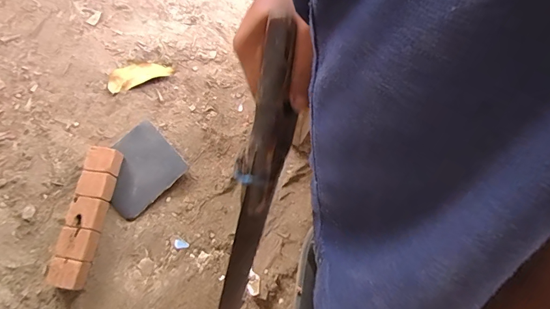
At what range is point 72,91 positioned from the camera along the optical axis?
0.619 meters

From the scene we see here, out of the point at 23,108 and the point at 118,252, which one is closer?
the point at 118,252

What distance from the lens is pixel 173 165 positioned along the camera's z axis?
56.8cm

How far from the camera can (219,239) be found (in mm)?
534

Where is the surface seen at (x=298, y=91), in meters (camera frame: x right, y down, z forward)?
(0.016, -0.045, 0.265)

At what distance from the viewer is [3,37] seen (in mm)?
658

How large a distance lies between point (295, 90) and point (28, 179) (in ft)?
1.587

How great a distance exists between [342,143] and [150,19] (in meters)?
0.620

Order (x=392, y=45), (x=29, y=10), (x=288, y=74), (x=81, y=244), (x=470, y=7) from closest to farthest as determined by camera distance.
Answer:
1. (x=470, y=7)
2. (x=392, y=45)
3. (x=288, y=74)
4. (x=81, y=244)
5. (x=29, y=10)

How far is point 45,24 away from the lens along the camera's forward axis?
0.670 m

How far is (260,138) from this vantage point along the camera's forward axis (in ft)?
0.887

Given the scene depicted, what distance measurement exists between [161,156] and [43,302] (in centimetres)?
23.7

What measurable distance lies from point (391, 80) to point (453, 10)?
0.096 feet

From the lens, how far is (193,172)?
569mm

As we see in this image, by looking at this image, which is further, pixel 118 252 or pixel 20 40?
pixel 20 40

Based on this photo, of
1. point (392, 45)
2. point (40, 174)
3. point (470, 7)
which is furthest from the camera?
point (40, 174)

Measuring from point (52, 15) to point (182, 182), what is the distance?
414mm

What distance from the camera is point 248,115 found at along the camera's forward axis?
595mm

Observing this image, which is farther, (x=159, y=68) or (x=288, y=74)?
(x=159, y=68)

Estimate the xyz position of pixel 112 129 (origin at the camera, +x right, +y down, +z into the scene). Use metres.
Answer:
(-0.253, -0.041, 0.594)

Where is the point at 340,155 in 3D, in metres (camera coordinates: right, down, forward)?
(0.030, 0.000, 0.175)

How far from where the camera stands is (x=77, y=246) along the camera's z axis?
50.7cm

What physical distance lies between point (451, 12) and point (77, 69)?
66.5 cm
